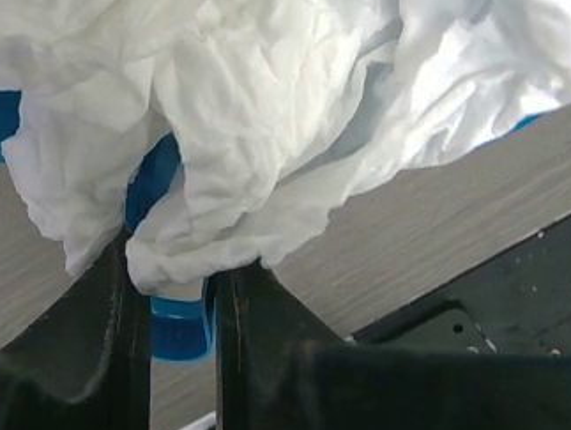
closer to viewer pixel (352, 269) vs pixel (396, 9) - pixel (396, 9)
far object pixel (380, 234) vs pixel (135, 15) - pixel (380, 234)
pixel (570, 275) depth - 45.4 centimeters
